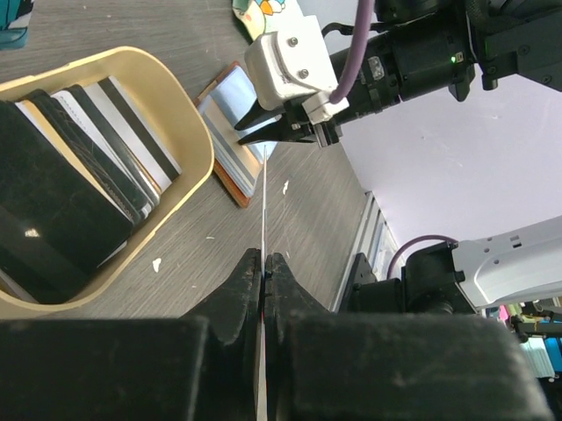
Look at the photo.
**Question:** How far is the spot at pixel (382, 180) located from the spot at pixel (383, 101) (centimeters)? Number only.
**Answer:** 46.9

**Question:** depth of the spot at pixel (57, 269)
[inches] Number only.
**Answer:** 6.9

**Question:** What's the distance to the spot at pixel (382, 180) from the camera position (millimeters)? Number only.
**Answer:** 755

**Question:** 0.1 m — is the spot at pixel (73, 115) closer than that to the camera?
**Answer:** no

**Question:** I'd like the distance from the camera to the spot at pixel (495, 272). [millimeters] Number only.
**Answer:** 410

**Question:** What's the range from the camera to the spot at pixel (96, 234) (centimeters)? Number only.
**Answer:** 18.6

